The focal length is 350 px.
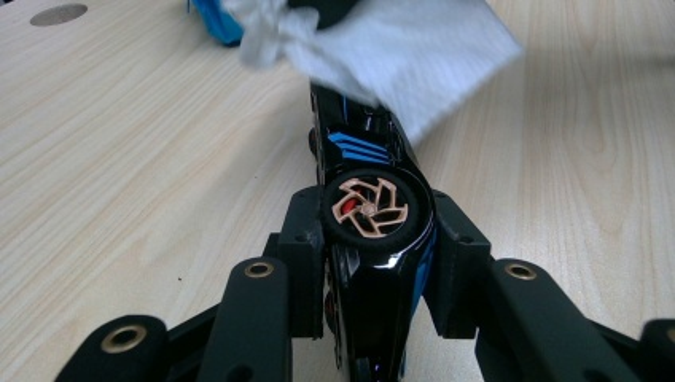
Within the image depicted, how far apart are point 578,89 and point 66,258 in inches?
11.18

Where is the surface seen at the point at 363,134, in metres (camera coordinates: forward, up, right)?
(0.096, 0.016, 0.007)

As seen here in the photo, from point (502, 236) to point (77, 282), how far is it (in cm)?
17.7

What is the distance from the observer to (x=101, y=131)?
0.205 meters

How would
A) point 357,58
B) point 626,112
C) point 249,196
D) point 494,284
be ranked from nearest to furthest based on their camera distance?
point 494,284
point 357,58
point 249,196
point 626,112

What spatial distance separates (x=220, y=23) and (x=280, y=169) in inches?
5.49

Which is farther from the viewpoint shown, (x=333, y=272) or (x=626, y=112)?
(x=626, y=112)

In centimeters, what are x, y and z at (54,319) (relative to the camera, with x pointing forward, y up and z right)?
(13.2, -4.9, -10.9)

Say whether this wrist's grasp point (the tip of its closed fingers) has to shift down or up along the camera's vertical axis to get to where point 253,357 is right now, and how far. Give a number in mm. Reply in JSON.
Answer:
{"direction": "down", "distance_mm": 16}

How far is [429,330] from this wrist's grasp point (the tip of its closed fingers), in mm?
48

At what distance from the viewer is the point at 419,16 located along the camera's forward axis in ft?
0.405

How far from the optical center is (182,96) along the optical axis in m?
0.224

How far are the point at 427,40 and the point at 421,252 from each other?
0.084 metres

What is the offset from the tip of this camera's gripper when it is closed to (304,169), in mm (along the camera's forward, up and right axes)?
(62, 18, -26)

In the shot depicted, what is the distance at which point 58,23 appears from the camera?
0.312m

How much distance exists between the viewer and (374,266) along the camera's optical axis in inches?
2.77

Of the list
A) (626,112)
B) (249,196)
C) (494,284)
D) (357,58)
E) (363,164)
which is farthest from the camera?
(626,112)

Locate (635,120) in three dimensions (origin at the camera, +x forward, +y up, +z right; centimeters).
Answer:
(18.6, 3.9, 16.2)

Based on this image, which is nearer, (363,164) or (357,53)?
(363,164)

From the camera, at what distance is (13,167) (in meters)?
0.189

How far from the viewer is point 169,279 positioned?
0.140 meters

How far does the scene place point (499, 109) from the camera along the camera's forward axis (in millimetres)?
199

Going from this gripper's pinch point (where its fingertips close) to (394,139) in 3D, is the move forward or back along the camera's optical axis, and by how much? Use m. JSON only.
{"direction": "back", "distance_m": 0.020}

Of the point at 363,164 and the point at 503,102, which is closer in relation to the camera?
the point at 363,164

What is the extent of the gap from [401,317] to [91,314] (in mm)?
125

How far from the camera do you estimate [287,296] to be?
62 millimetres

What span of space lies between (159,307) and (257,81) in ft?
0.505
